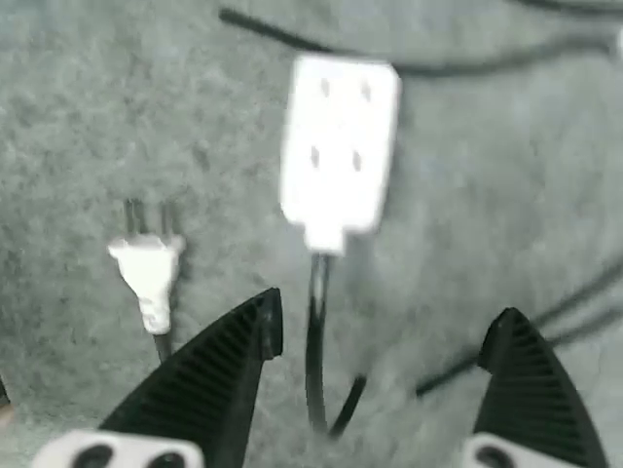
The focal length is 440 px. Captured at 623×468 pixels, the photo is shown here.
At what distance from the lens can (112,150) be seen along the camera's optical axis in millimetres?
151

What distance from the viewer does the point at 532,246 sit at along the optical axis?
170 millimetres

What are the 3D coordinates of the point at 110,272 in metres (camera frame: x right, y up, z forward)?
(-0.082, -0.015, 0.171)

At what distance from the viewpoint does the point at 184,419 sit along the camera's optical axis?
8.3 cm

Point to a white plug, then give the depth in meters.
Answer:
(146, 268), 0.161 meters

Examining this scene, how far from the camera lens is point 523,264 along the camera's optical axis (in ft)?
0.568

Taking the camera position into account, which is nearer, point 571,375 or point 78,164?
point 78,164

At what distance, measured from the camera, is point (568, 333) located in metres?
0.188

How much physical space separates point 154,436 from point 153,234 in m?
0.100

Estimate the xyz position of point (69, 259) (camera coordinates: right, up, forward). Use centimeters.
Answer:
(-9.6, -1.0, 16.9)

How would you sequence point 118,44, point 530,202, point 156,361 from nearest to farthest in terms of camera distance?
point 118,44
point 530,202
point 156,361

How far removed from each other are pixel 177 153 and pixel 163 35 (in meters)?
0.037

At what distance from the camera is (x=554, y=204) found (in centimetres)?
16.2

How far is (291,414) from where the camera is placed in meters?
0.206

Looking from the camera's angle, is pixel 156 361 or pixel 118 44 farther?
pixel 156 361

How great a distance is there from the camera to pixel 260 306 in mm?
120

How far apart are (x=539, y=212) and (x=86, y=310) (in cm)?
18.1
